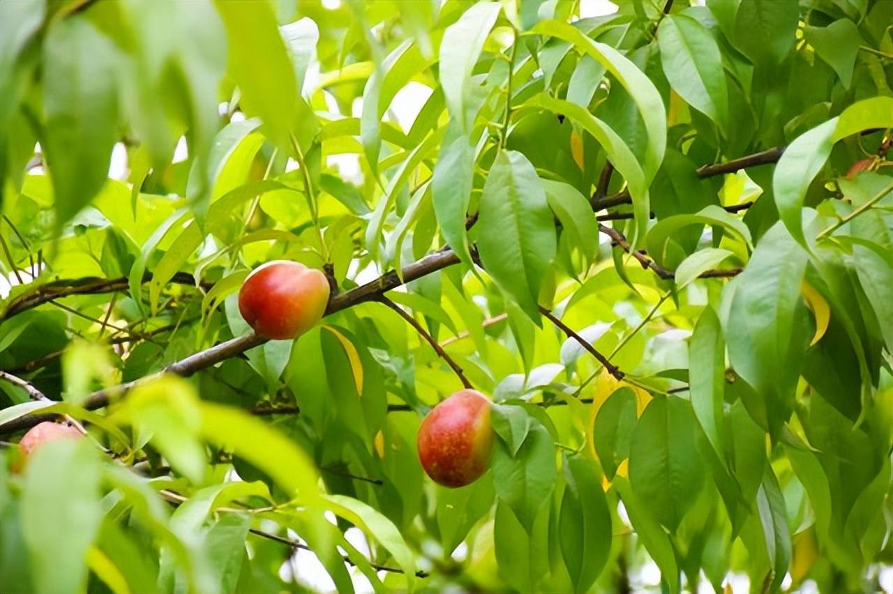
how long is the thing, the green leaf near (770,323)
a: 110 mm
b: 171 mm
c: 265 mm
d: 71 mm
a
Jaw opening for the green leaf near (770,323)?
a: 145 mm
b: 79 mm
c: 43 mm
c
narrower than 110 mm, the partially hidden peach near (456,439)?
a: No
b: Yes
b
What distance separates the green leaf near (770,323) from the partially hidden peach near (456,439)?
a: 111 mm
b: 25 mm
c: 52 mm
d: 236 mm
d
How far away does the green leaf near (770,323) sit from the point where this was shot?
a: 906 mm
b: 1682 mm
a
